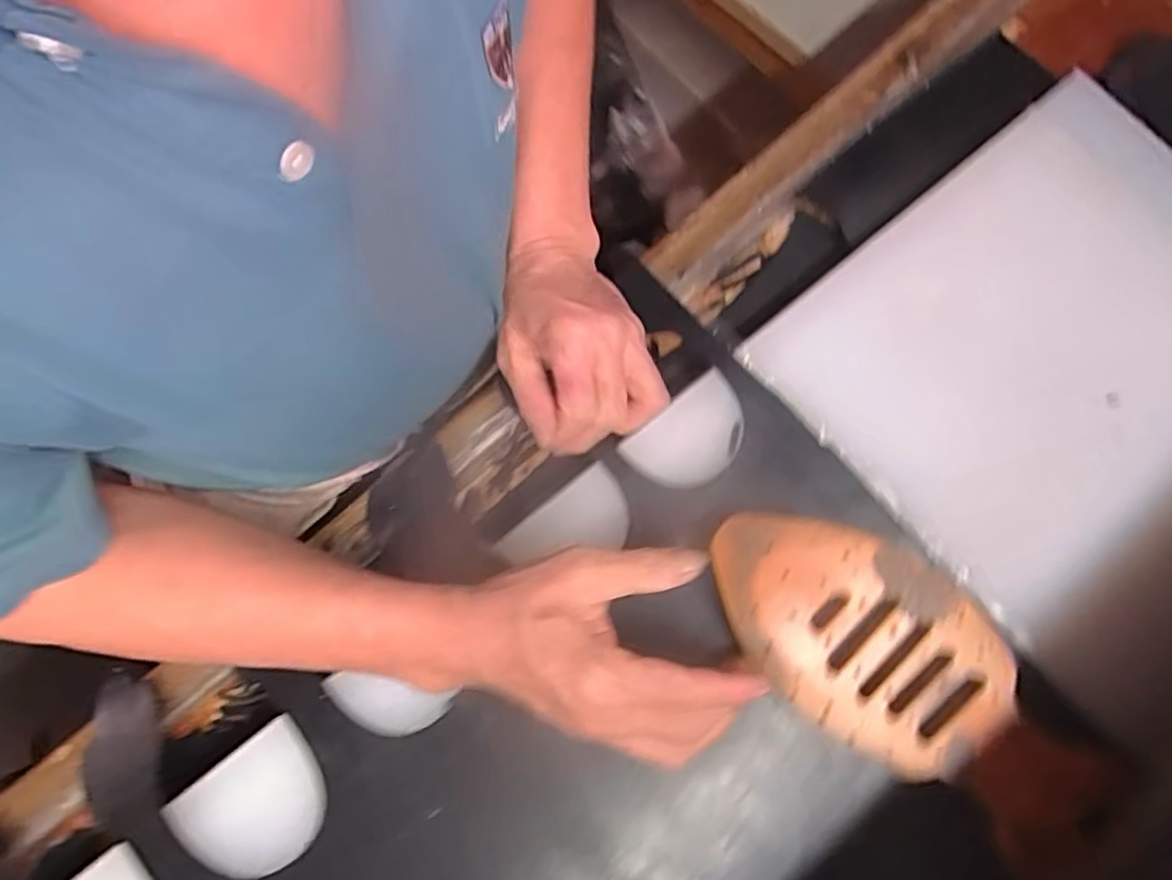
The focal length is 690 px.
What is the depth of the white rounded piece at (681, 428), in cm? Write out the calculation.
Edges: (639, 472), (735, 394)
Actual span ≈ 7.3 cm
Span in the image = √((735 - 639)² + (472 - 394)²) = 124 px
Distance from the camera = focal length · actual span / span in the image = 690 · 7.3 / 124 = 40.6 cm
